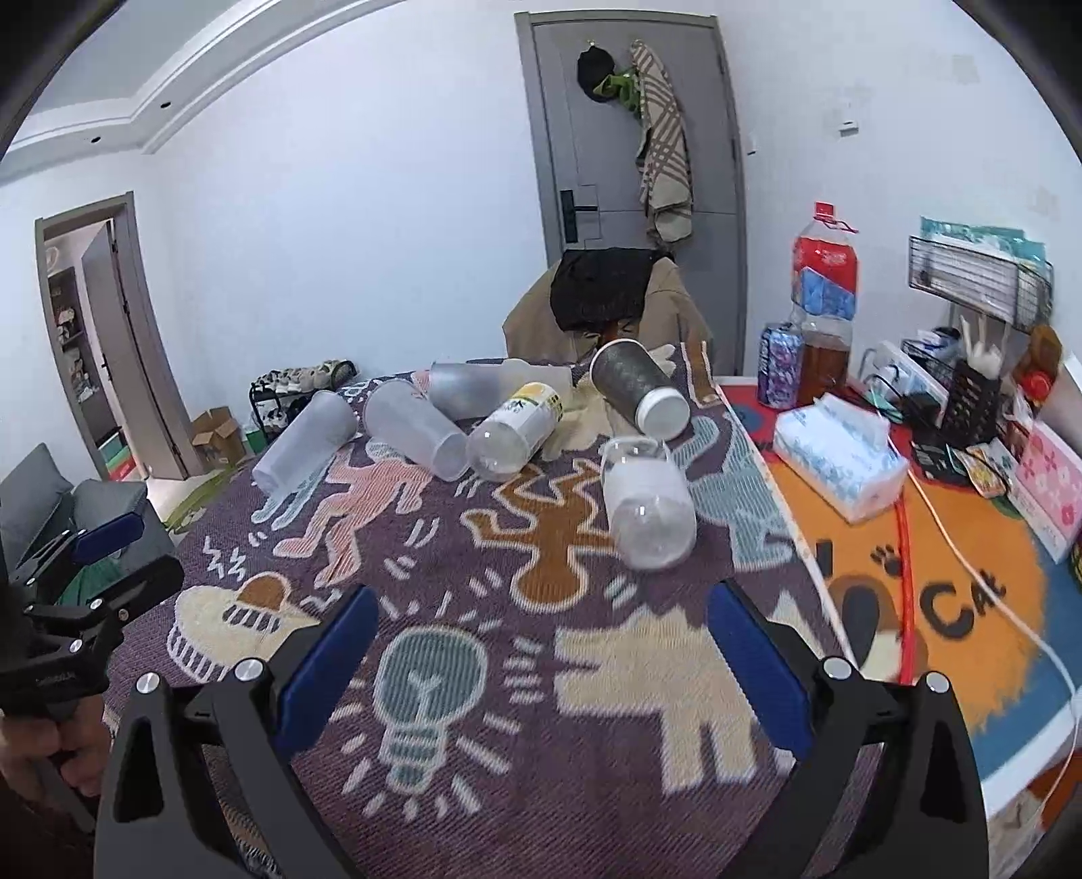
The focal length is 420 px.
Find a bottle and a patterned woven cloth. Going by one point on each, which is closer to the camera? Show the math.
Bottle: at (508, 437), depth ~ 41.7 cm
Patterned woven cloth: at (542, 709), depth ~ 22.2 cm
Depths: 22.2 < 41.7
Closer: patterned woven cloth
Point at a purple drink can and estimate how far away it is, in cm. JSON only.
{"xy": [779, 343], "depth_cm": 46.3}
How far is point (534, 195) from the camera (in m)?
1.495
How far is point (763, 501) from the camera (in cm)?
34.2
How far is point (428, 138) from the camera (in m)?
1.352
